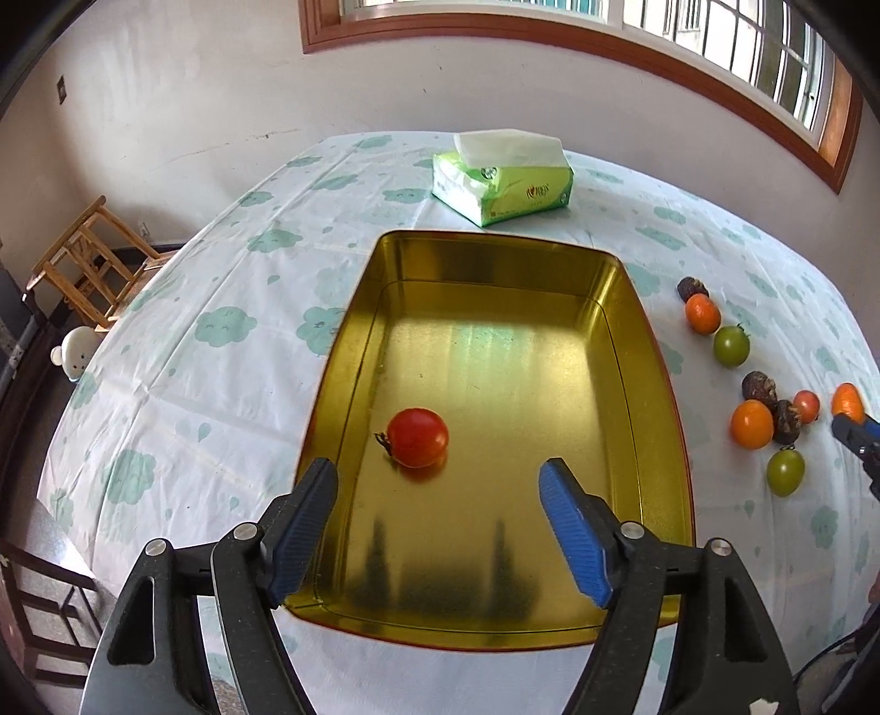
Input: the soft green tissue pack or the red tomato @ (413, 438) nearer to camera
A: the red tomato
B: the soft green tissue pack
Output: A: the red tomato
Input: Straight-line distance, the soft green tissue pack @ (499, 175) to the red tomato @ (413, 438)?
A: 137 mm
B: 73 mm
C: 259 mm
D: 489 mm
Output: C: 259 mm
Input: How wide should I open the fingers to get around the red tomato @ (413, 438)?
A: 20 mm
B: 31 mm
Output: B: 31 mm
